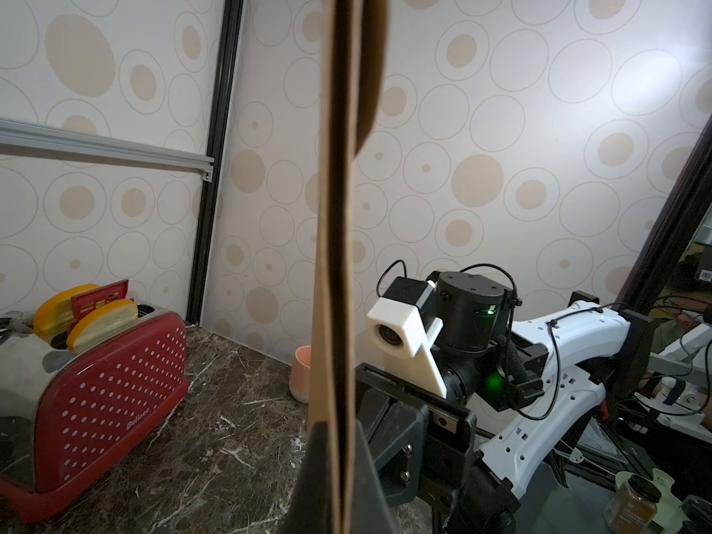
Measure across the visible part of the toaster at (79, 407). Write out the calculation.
Physical size ≈ 22.2 cm
Edge pixels: (16, 333), (122, 457)
Size in pixels = sqrt((122 - 16)^2 + (457 - 333)^2) = 163 px
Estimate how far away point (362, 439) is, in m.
0.084
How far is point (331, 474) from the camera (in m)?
0.072
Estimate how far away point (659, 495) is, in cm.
55.0
